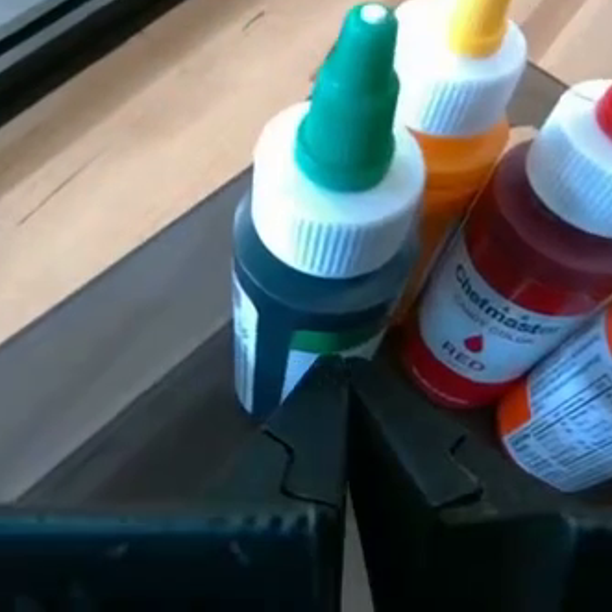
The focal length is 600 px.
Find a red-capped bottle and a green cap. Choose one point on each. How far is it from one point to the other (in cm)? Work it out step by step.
Red-capped bottle: at (559, 239), depth ≈ 11.5 cm
Green cap: at (344, 130), depth ≈ 8.5 cm
Offset across the image ≈ 4.6 cm
Depth offset = 11.5 - 8.5 = 3.0 cm
Total distance = √(offset across the image² + depth offset²) = √(4.6² + 3.0²) = 5.5 cm
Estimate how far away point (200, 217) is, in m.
0.208
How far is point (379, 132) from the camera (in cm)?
8.7
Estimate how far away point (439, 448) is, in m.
0.071
